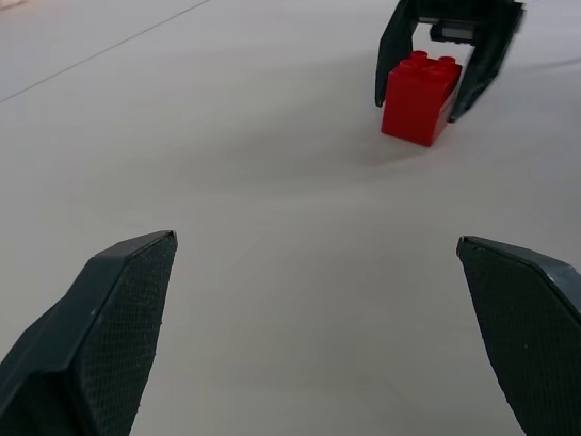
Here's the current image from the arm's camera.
Distance of pixel column 130, row 399 from the lens? Measure in cm. Return JSON. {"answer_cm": 7.3}
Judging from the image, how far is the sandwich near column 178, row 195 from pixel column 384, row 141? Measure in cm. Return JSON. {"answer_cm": null}
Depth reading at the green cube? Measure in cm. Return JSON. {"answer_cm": null}
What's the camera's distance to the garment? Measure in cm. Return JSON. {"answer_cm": null}
